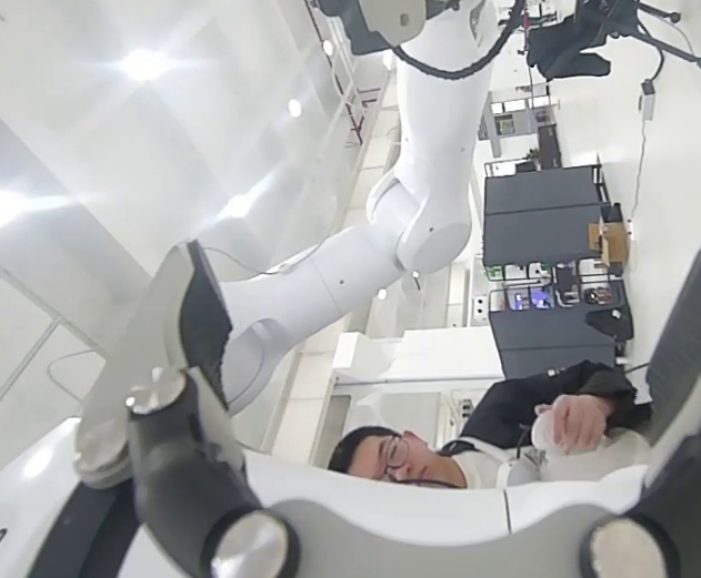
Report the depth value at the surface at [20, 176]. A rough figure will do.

4.3 m

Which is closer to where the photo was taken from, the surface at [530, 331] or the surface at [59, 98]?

The surface at [59, 98]

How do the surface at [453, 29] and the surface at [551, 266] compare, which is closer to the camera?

The surface at [453, 29]

